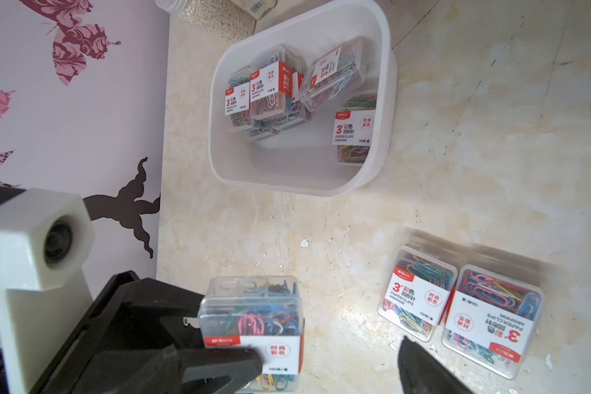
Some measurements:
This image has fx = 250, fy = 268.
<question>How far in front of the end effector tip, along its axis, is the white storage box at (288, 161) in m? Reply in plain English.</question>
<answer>The approach-axis offset between the TCP and the white storage box at (288, 161) is 0.278 m.</answer>
